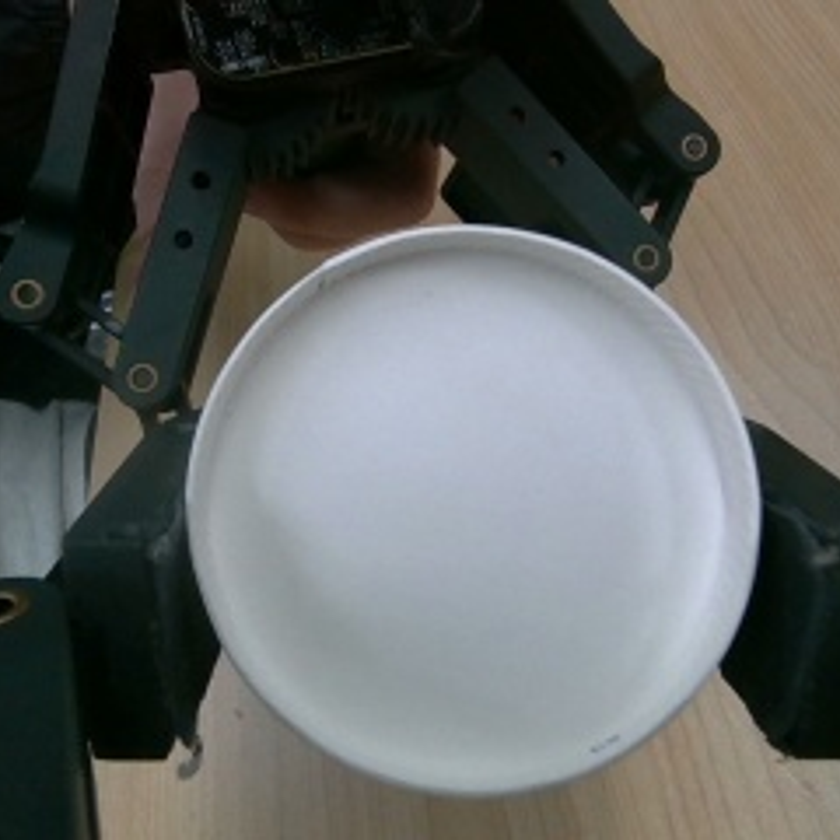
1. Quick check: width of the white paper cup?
56 millimeters
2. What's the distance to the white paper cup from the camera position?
78 millimeters
